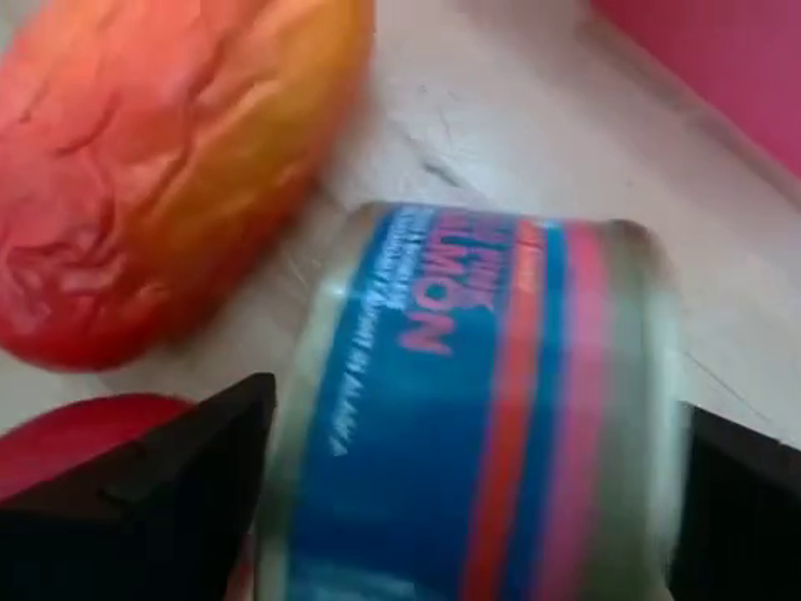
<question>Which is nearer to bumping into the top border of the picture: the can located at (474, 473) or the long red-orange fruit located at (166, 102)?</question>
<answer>The long red-orange fruit.</answer>
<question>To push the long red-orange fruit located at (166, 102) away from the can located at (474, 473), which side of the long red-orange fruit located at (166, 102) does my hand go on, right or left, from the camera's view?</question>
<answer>Right.</answer>
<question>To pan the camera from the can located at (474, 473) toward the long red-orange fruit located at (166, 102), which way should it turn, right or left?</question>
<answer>Left.</answer>
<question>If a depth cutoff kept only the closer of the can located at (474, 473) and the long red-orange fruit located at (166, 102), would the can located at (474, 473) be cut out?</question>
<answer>No.</answer>
